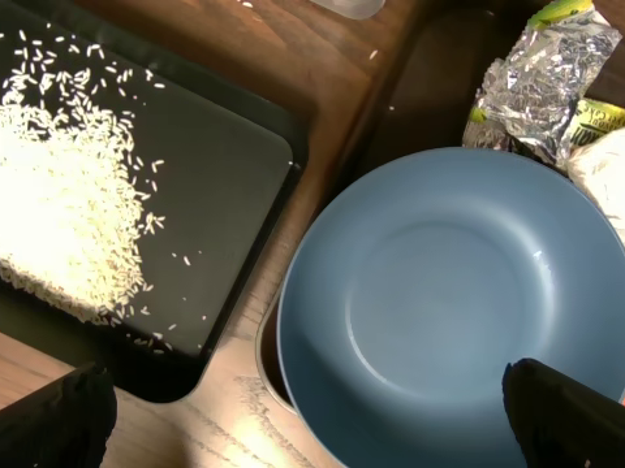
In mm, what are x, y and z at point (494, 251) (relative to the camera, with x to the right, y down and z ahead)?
(118, 11, 276)

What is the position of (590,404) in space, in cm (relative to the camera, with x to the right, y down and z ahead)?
(4.7, 2.9, 7.1)

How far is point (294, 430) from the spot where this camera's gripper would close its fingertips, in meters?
0.22

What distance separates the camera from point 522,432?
0.09 meters

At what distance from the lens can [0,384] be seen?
0.928 feet

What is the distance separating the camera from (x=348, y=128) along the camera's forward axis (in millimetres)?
274

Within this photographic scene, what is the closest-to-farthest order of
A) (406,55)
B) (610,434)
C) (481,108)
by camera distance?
(610,434)
(481,108)
(406,55)

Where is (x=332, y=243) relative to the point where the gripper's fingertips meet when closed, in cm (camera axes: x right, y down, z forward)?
(1.4, -2.8, 15.5)

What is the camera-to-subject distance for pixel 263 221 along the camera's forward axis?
0.28m

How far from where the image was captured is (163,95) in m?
0.27

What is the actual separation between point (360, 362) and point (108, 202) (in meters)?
0.20

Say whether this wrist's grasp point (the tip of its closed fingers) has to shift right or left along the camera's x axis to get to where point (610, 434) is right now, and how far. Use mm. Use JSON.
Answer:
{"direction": "right", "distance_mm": 48}

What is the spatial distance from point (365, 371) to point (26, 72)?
293 mm

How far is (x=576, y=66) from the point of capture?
0.23 metres

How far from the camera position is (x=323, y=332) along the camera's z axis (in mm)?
269

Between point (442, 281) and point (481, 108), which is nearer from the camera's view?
point (481, 108)

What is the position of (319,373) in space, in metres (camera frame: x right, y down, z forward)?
(0.004, 0.087, 0.263)

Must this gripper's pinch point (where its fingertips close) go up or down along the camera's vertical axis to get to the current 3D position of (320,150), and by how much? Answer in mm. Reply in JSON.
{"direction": "up", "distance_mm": 88}

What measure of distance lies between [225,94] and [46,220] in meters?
0.14

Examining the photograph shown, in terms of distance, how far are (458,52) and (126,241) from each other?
0.25 m

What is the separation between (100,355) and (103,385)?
0.661 feet

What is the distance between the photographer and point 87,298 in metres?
0.28

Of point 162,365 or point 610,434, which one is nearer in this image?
point 610,434

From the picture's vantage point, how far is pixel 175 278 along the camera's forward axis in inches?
10.88

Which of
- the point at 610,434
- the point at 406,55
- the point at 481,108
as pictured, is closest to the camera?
the point at 610,434
